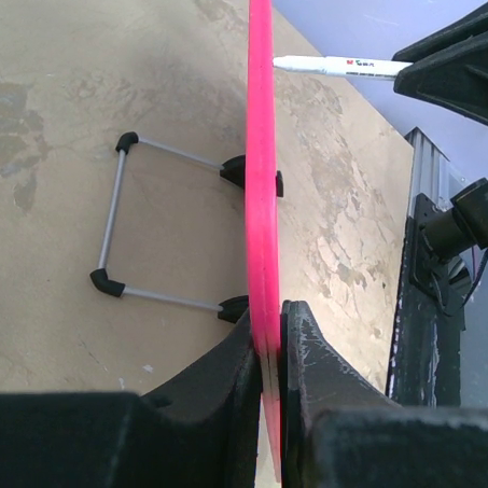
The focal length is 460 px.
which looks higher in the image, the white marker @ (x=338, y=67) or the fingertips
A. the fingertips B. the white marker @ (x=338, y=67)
B
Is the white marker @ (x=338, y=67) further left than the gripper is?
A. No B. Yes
A
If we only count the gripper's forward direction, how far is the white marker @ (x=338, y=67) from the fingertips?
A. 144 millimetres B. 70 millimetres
A
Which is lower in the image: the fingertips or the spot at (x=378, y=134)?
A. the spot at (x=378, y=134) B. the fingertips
B
